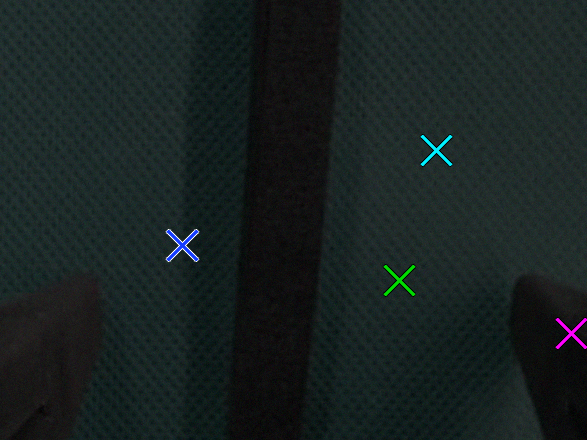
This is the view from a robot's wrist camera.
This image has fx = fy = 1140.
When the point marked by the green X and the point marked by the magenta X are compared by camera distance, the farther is the point marked by the green X.
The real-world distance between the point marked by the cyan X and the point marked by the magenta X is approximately 3.6 centimetres.
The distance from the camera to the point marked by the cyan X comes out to 15.8 centimetres.
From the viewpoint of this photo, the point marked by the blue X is 15.5 centimetres away.
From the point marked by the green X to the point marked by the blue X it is 3.0 centimetres.
